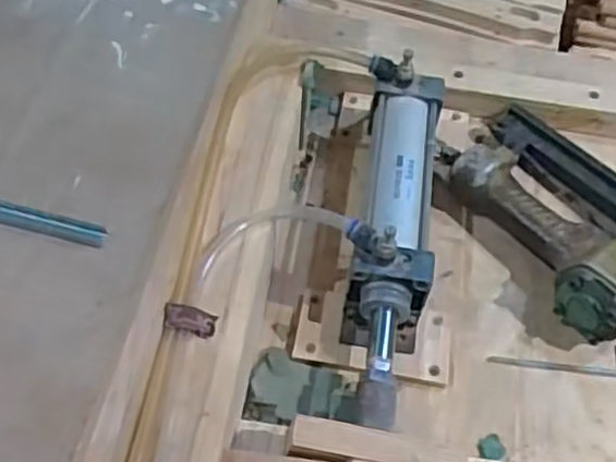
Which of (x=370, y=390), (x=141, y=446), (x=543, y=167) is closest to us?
(x=141, y=446)

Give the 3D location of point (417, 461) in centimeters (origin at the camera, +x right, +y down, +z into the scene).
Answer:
(7.0, 14.8, 49.5)

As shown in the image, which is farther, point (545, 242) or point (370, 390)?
point (545, 242)

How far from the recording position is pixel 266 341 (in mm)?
614

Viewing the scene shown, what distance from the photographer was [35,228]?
1.564 feet

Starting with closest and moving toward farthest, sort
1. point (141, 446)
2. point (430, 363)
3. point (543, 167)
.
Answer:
1. point (141, 446)
2. point (430, 363)
3. point (543, 167)

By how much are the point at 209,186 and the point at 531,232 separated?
271 mm

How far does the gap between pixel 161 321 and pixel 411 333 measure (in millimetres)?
206

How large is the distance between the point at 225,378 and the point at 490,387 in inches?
8.74

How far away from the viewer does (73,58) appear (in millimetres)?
558

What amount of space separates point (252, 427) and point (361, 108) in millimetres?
336

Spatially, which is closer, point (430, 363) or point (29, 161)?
point (29, 161)

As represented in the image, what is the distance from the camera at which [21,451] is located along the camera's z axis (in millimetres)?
397

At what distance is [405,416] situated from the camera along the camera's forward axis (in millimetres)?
578

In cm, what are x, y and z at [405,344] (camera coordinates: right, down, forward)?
(7.6, 8.9, 60.2)

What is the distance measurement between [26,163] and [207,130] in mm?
132

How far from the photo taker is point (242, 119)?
2.038 ft

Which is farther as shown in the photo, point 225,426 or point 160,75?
point 160,75

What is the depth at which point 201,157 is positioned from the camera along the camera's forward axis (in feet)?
1.849

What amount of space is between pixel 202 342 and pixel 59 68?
0.722 feet

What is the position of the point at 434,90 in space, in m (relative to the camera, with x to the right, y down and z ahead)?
(0.111, -0.123, 0.679)

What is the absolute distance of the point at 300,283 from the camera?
648mm

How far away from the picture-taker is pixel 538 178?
0.711 metres
